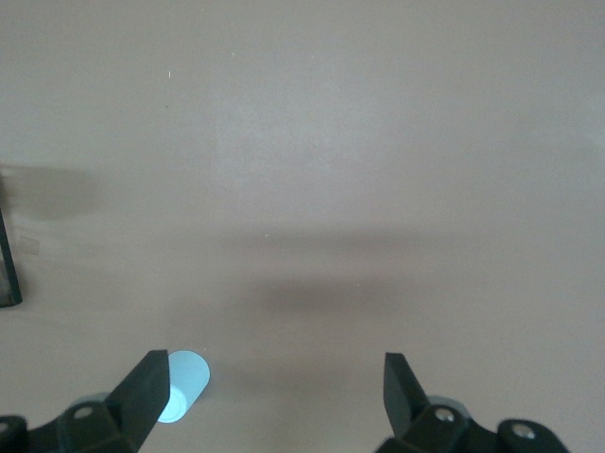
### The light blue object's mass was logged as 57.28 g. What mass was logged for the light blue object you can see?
57.28 g

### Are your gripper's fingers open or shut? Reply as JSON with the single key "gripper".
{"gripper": "open"}

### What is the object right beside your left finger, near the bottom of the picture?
A light blue cylinder

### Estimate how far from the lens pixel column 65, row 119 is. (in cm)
51.1cm

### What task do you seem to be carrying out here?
I seem to be reaching for a small object on a plain surface.

